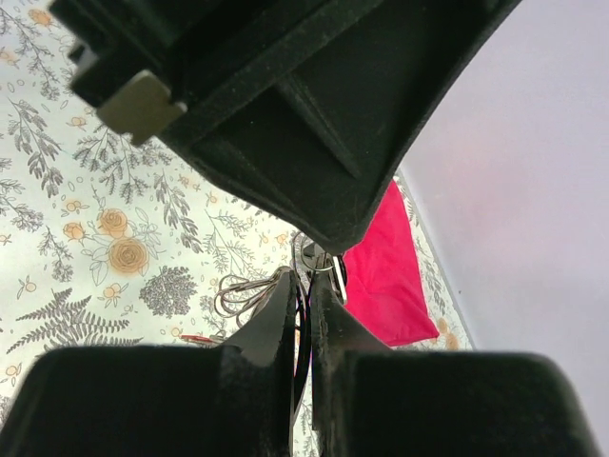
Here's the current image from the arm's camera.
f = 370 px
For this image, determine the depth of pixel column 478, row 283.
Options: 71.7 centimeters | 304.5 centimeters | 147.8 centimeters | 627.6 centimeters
71.7 centimeters
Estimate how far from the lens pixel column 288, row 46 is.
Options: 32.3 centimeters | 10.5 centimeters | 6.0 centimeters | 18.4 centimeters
6.0 centimeters
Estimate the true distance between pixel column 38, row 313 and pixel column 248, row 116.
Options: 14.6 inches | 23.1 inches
14.6 inches
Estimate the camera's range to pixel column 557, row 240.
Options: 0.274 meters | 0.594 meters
0.594 meters
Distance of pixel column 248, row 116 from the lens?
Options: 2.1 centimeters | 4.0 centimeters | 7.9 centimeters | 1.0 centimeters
7.9 centimeters
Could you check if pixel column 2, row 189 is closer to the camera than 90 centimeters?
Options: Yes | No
Yes
